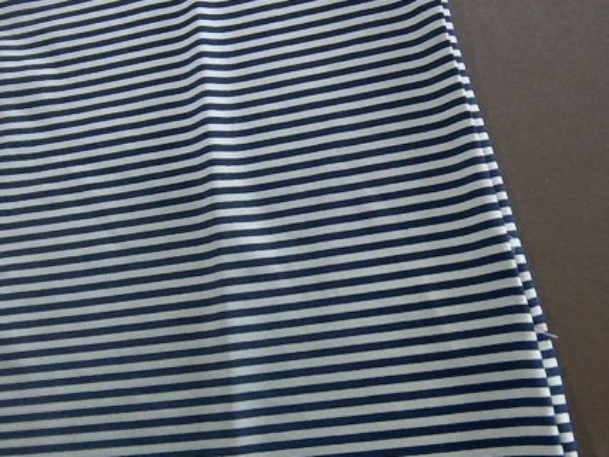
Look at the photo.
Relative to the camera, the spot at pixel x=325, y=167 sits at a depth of 269 mm.
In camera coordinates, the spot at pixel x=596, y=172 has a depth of 244 mm.
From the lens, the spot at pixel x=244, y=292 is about 264 mm away.
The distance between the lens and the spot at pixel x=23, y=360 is 283 mm.
